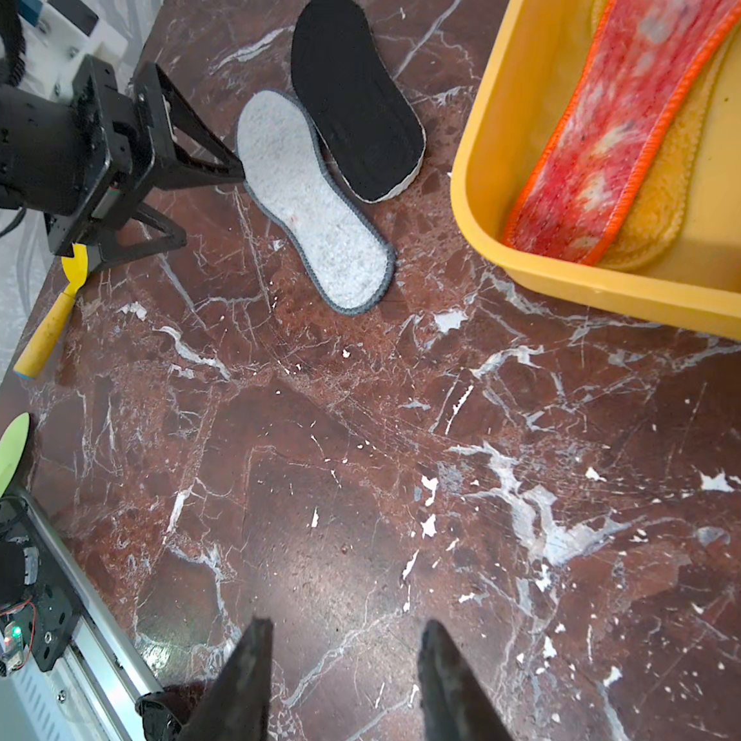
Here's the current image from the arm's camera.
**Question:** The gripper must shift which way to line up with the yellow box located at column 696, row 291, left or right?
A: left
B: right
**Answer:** B

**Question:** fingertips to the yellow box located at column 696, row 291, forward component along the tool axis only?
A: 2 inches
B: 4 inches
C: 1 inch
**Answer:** B

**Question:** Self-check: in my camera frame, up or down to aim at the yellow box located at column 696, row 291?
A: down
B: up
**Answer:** B

